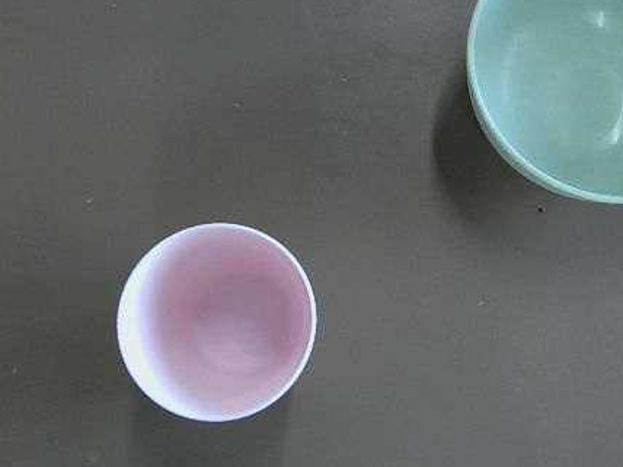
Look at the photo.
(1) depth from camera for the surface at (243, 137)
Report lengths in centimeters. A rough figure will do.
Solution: roughly 36 centimeters
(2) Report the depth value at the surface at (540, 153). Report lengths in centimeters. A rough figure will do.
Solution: roughly 34 centimeters
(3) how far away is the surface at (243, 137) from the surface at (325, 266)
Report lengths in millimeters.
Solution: roughly 81 millimeters
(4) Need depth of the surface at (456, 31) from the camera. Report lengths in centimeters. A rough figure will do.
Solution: roughly 36 centimeters
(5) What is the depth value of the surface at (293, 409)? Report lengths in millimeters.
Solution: roughly 340 millimeters
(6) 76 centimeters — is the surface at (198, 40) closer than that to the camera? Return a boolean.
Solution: true
